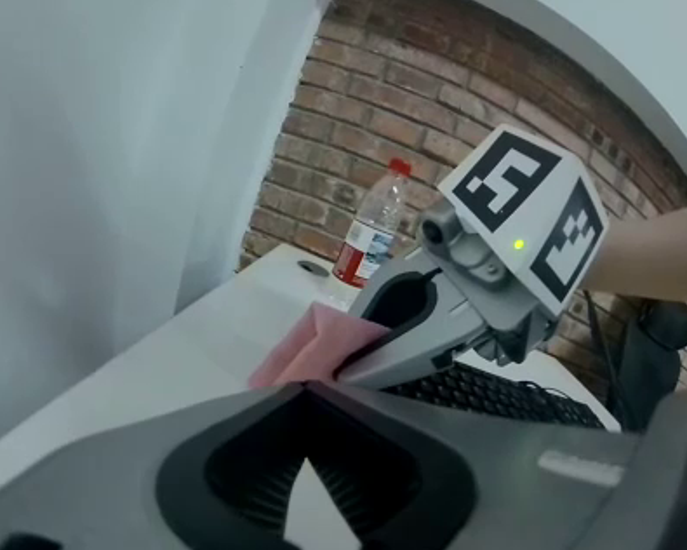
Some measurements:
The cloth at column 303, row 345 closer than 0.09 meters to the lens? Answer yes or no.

No

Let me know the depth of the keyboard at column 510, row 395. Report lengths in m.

0.280

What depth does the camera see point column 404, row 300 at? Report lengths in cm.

20.1

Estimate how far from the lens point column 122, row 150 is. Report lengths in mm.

249

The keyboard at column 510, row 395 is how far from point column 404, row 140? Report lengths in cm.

49.5

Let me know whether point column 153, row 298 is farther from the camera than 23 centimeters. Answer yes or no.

Yes

